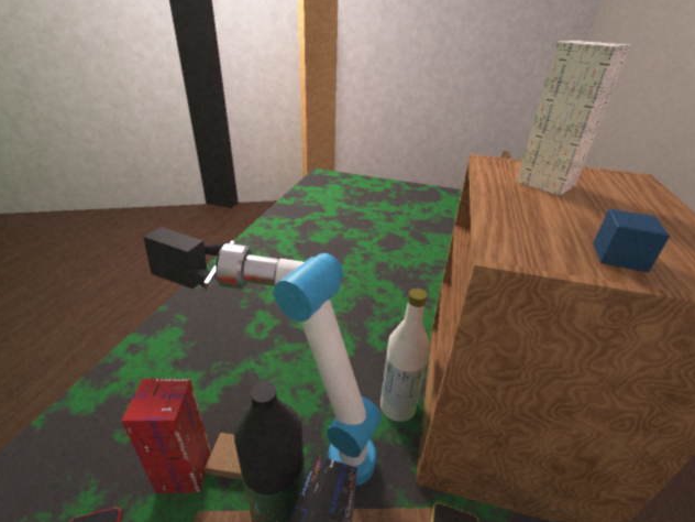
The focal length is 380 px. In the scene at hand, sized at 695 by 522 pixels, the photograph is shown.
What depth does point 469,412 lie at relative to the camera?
546mm

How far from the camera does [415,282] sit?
1183mm

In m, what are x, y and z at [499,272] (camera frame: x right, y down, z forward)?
(0.166, 0.013, 0.417)

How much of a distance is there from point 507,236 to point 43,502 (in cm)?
83.7

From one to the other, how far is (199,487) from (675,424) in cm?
70.2

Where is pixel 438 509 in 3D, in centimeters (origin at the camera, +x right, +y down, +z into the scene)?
(15.1, 41.4, 63.7)

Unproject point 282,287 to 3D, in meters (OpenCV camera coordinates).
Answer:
(-0.088, 0.036, 0.514)

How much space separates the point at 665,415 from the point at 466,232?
439mm

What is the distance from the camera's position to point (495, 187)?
0.612m

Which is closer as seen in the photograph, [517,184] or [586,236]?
[586,236]

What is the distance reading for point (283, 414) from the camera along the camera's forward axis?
0.476 metres

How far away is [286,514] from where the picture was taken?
1.805ft

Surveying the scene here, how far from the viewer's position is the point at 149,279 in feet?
7.893

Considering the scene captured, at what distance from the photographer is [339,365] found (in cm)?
56.8

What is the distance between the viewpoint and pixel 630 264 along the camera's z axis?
0.422 m

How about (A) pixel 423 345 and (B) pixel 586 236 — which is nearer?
(B) pixel 586 236

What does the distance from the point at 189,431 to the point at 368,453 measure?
0.309 metres

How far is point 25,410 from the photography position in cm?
161.4

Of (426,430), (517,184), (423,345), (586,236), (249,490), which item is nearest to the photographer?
(586,236)

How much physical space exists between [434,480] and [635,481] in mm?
289

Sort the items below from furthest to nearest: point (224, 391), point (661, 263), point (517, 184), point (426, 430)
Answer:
point (224, 391) > point (426, 430) > point (517, 184) > point (661, 263)

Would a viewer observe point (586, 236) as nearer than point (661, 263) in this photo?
No

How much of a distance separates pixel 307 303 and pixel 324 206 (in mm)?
1145
